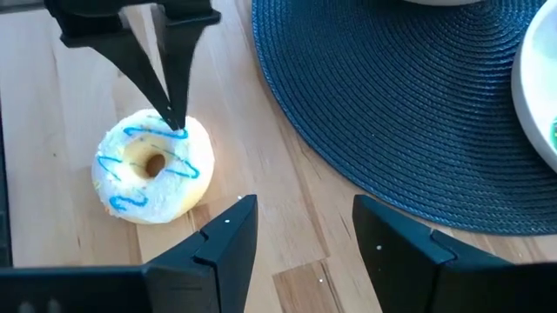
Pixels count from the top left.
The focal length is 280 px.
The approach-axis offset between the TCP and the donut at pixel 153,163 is 0.099 metres.
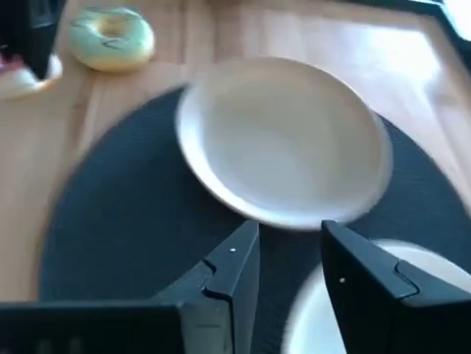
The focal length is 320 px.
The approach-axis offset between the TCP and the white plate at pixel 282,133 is 0.227 metres.
